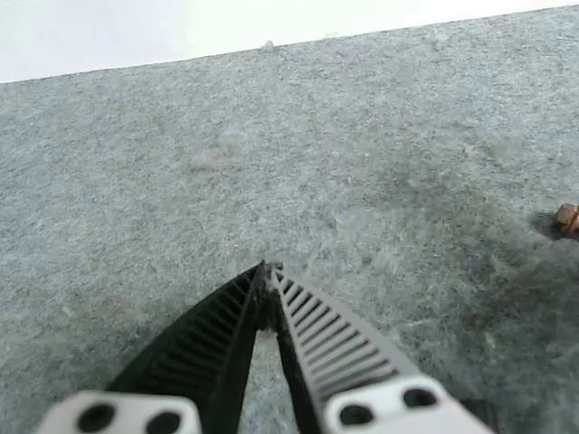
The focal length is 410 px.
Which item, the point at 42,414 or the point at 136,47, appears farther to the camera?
the point at 136,47

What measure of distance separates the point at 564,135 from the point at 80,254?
322 millimetres

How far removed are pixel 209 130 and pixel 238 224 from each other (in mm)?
107

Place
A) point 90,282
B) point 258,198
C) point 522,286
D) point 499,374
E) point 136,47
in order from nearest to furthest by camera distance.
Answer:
point 499,374, point 522,286, point 90,282, point 258,198, point 136,47

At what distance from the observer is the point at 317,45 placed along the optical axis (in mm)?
395

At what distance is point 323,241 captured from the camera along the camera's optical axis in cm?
23.7

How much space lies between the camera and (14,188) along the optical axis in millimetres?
307

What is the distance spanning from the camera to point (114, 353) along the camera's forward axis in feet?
0.68

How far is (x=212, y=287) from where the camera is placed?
226mm

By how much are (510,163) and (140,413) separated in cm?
26.3

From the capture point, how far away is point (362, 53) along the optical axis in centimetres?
37.4

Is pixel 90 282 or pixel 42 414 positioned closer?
pixel 42 414

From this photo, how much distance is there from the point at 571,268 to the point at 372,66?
0.23m

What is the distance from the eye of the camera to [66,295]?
23.4cm

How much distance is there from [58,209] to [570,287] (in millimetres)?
313

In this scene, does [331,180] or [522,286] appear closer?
[522,286]

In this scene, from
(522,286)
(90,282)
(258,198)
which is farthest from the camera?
(258,198)

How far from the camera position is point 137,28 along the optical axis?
389 millimetres

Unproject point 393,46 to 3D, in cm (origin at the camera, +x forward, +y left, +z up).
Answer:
(37.5, -9.6, 15.7)

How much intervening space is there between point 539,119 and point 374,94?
0.391 ft

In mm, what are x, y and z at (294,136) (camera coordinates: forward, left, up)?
(306, -4, 61)

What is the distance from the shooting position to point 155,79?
15.39 inches

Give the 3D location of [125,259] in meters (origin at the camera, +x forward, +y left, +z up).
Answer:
(0.247, 0.099, -0.025)
